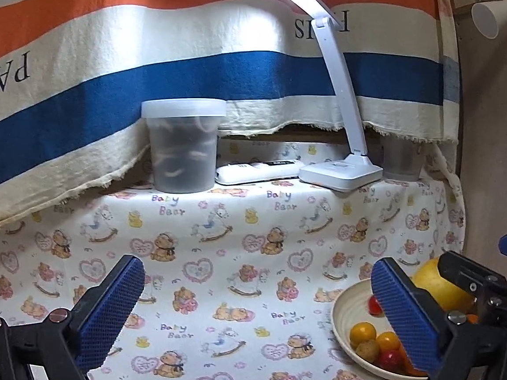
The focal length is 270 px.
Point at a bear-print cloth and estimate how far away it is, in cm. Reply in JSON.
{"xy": [213, 264], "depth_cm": 31.1}
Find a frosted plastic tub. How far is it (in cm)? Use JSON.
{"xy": [183, 145], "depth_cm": 29.4}
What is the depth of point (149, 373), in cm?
19.1
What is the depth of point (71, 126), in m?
0.22
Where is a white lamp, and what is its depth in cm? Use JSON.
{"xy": [338, 171], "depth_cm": 34.5}
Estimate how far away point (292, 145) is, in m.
0.44
